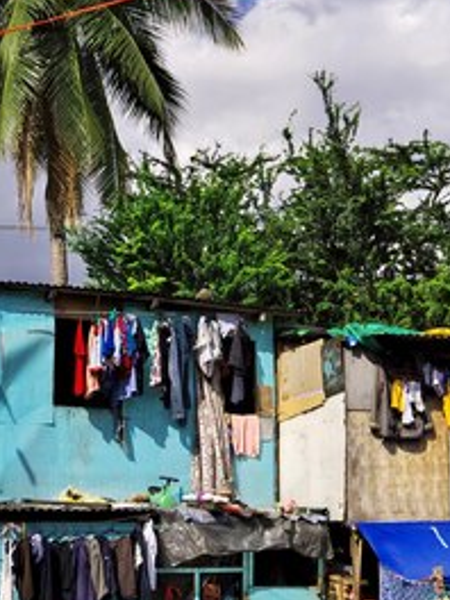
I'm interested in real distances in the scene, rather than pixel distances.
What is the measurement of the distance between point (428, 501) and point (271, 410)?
105 inches

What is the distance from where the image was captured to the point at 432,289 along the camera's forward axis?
88.1 ft

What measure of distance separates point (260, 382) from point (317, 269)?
42.8 feet

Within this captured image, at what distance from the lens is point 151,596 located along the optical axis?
15734 millimetres

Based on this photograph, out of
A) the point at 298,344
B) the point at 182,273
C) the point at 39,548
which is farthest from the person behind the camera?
the point at 182,273

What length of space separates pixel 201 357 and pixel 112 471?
207cm

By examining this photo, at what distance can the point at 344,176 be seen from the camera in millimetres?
30191

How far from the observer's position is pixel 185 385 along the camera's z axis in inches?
663

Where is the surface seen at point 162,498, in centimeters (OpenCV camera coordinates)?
(-85, 272, 1610)

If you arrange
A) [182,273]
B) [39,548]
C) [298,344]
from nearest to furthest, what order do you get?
[39,548] < [298,344] < [182,273]

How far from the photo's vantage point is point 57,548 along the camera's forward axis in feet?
49.3

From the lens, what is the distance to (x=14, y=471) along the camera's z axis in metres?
15.7

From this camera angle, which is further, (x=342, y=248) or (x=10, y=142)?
(x=342, y=248)

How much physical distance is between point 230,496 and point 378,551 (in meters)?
2.56

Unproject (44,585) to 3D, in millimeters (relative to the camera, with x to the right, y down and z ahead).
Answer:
(-2279, 3599, 14833)

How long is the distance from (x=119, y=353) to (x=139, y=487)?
1.92 meters

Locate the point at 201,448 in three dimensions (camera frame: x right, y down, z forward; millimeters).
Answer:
(-342, 2138, 16880)

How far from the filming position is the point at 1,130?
19.5 meters

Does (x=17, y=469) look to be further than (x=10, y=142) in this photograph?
No

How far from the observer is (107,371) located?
16.1 meters

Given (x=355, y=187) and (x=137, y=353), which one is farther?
(x=355, y=187)

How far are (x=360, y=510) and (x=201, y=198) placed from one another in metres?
14.8

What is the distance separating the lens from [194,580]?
16089 millimetres
